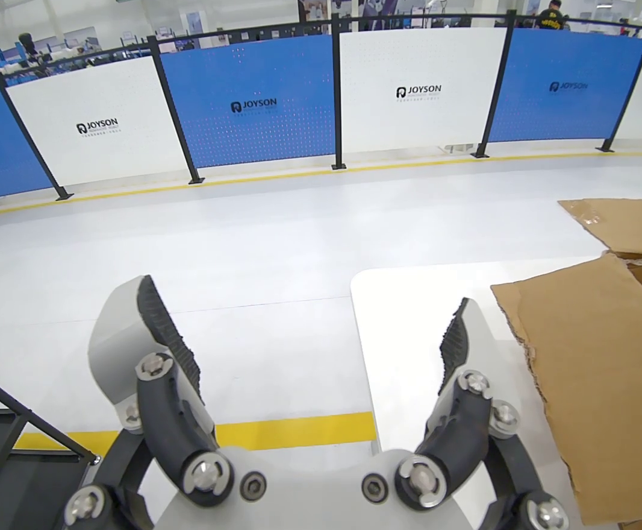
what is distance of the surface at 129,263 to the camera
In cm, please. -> It's 170.0 cm away.
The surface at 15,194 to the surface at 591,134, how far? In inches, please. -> 223.6 in or so.
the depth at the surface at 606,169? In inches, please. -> I'd estimate 101.7 in.
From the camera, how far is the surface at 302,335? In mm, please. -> 1247 mm, roughly.
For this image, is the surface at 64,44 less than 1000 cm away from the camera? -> yes
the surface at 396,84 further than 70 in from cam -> yes
